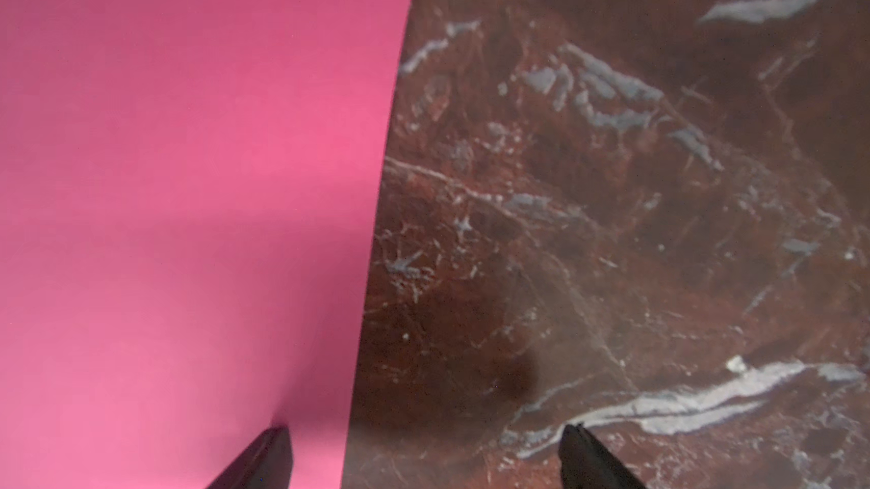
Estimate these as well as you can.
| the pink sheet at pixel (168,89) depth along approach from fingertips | 0.012 m |
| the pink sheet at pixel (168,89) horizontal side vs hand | Left |
